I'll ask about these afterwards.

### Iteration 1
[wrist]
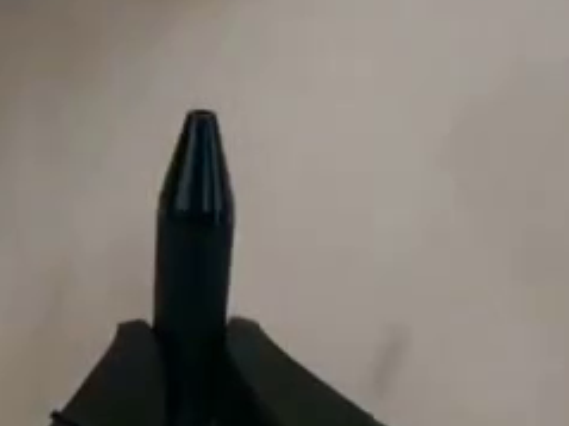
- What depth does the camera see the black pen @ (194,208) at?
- about 92 millimetres

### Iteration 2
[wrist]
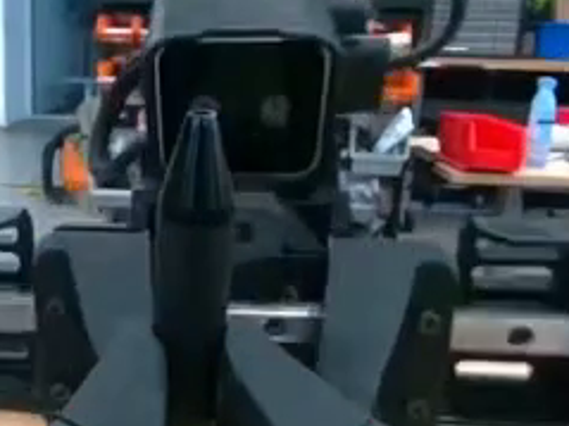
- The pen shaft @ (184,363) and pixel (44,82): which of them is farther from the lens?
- pixel (44,82)

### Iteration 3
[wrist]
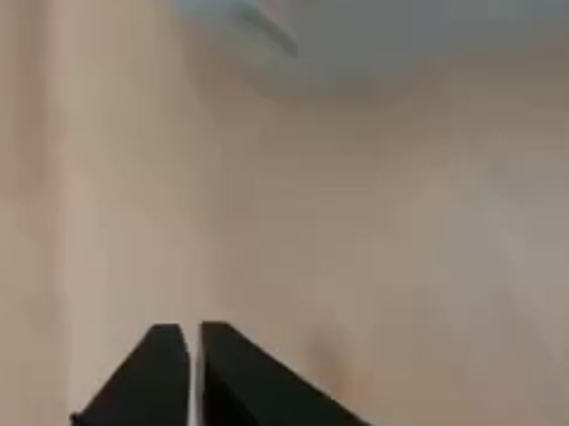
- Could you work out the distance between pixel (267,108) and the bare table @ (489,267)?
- about 67 millimetres

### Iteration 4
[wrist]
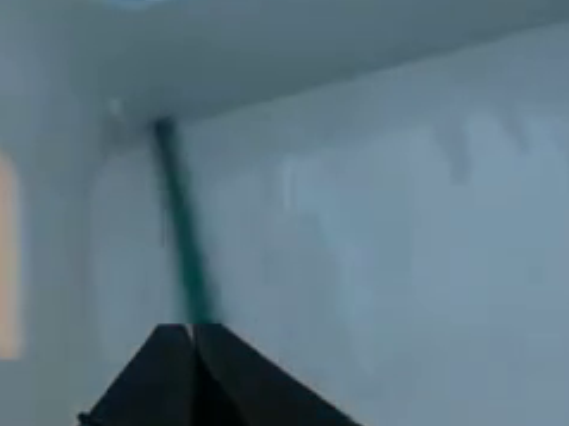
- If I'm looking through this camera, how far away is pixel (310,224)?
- about 229 millimetres
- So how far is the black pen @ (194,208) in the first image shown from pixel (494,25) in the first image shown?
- about 133 millimetres
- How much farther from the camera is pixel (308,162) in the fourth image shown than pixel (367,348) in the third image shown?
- 43 millimetres
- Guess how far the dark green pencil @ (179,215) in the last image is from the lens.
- about 236 millimetres
